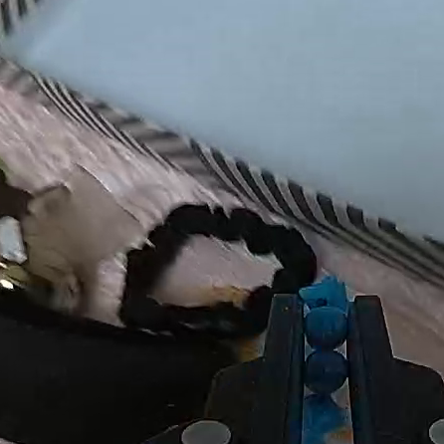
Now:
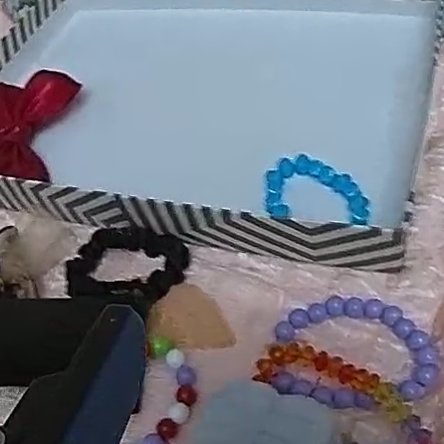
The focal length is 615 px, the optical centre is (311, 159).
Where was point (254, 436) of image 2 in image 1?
out of view
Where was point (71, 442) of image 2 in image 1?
on the gripper
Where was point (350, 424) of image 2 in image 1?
out of view
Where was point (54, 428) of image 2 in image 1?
on the gripper
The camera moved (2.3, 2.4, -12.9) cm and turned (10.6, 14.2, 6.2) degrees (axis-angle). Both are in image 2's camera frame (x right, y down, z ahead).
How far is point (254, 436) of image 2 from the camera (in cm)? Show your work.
Match in image 1: out of view, so can't triangulate
Estimated depth ≈ 20.2 cm
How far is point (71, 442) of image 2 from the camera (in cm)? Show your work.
Match in image 1: it moves with the camera, so can't triangulate
Estimated depth ≈ 7.3 cm
